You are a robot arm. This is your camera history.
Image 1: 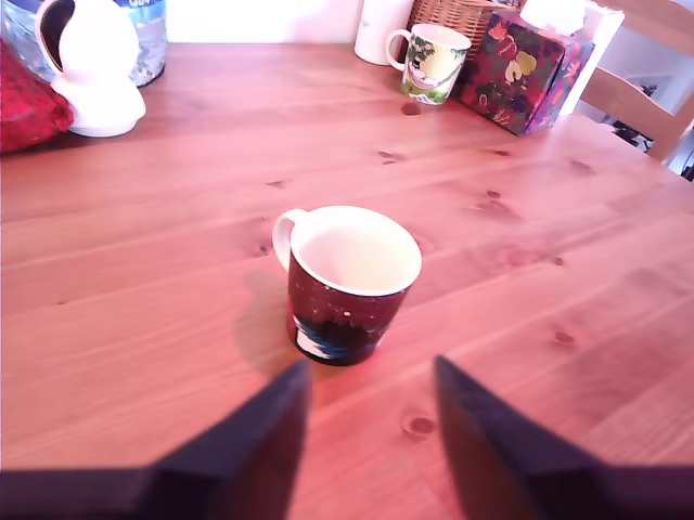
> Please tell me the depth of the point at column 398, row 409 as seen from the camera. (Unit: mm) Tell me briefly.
It's about 316 millimetres away.
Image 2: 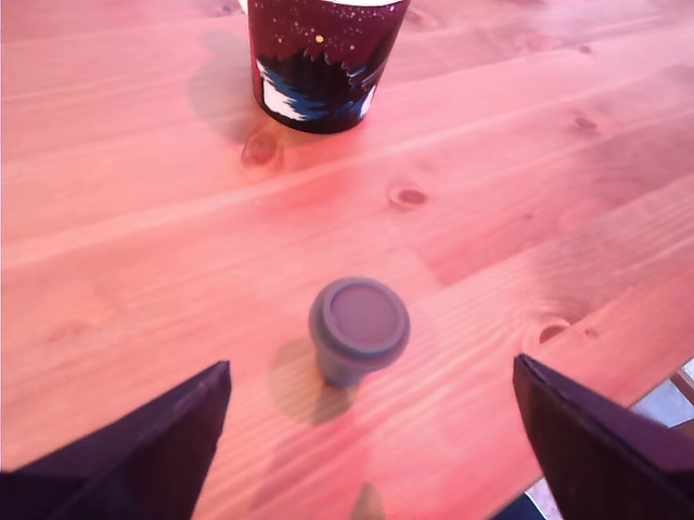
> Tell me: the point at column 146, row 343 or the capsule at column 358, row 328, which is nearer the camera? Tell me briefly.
The closer one is the capsule at column 358, row 328.
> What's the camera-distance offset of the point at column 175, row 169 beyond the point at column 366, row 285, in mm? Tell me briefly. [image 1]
The point at column 175, row 169 is 113 millimetres farther back.
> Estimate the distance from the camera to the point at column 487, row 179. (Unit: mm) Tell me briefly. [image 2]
286 millimetres, roughly.
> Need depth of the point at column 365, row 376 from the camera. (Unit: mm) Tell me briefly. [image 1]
330 millimetres from the camera.
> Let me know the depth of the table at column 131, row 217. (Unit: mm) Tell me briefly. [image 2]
Around 222 millimetres.
